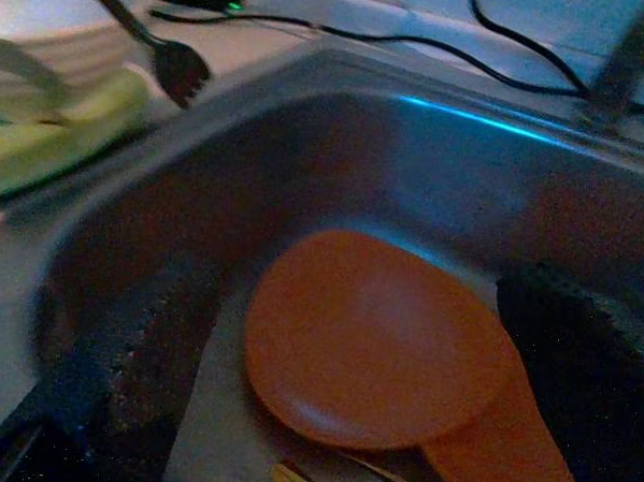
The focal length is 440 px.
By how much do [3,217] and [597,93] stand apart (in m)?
0.40

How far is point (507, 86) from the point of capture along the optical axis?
1.280ft

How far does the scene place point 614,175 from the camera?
31.7 centimetres

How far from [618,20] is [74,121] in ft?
1.35

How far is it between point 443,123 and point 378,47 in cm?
13.1

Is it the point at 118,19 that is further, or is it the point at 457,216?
the point at 457,216

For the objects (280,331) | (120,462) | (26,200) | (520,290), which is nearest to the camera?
(120,462)

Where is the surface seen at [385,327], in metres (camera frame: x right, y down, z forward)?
(0.053, 0.074, 0.369)

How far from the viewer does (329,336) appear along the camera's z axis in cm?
35.8

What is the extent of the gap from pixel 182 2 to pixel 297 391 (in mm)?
452

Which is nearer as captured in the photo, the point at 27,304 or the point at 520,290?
the point at 520,290

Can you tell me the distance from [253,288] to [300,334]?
0.07 m

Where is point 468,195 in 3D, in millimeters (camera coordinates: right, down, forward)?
(129, -40, 382)

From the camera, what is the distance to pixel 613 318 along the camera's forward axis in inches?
2.84

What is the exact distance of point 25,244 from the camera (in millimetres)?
202

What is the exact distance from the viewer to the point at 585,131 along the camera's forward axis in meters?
0.33

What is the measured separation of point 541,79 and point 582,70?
0.03 meters

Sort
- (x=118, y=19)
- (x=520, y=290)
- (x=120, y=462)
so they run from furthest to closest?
(x=118, y=19), (x=520, y=290), (x=120, y=462)

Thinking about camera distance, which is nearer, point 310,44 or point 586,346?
point 586,346

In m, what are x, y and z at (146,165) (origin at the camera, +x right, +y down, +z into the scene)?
(-0.106, -0.045, 0.259)

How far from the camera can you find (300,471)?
1.000 ft

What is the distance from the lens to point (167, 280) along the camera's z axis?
0.08 metres

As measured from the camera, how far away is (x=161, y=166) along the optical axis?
265 mm
